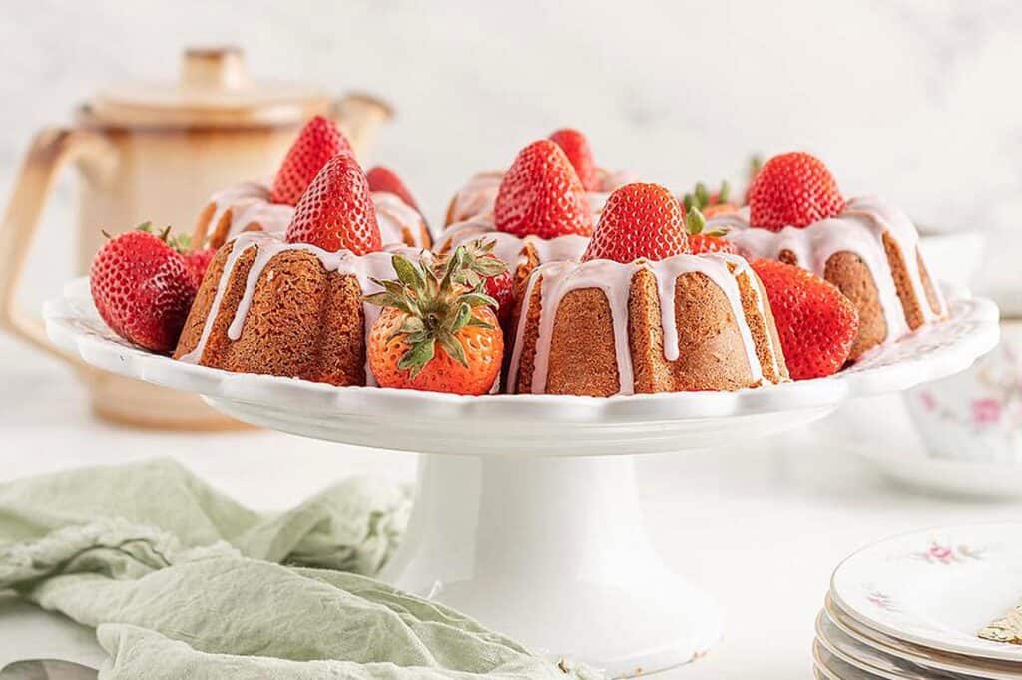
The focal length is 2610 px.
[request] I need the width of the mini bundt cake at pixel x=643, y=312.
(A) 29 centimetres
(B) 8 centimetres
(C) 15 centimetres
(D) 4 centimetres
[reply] (B) 8 centimetres
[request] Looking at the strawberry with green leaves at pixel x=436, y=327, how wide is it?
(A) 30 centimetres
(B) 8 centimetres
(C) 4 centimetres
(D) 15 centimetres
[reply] (C) 4 centimetres
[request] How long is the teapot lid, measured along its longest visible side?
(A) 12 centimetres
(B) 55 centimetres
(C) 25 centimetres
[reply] (A) 12 centimetres
